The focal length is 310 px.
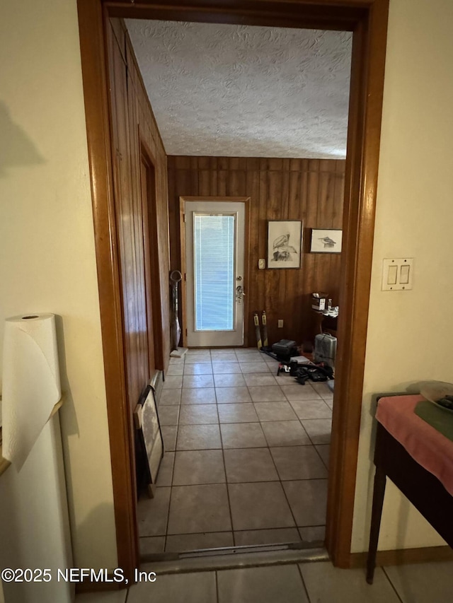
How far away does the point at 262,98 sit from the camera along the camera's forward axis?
2.37m

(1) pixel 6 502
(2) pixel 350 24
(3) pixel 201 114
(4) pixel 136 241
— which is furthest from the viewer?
(3) pixel 201 114

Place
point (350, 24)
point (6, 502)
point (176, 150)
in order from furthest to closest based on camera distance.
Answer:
point (176, 150) → point (350, 24) → point (6, 502)

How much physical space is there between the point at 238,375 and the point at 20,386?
2.71 meters

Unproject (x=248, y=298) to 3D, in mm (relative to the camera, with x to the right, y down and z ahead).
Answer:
(311, -39, 4316)

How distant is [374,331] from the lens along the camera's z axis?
1204mm

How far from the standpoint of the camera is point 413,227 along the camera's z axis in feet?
3.79

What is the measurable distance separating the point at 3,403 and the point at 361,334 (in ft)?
3.91

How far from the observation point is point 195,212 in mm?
4062

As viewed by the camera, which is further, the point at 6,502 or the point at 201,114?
the point at 201,114

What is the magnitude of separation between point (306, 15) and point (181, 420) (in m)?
2.51

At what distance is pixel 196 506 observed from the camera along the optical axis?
169 cm

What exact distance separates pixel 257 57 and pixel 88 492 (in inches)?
94.2

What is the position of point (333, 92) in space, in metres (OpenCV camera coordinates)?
(0.79, -1.55, 2.29)

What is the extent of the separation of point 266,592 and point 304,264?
12.0 ft

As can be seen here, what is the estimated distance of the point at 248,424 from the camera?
247 centimetres

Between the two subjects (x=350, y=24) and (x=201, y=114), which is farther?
(x=201, y=114)

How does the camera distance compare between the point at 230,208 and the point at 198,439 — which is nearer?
the point at 198,439

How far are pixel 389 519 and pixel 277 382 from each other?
1933 millimetres

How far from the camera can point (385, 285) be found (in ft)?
3.85

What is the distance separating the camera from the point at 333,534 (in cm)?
136

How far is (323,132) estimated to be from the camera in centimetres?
314

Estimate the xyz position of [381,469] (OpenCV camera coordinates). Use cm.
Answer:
(59, 64, 118)
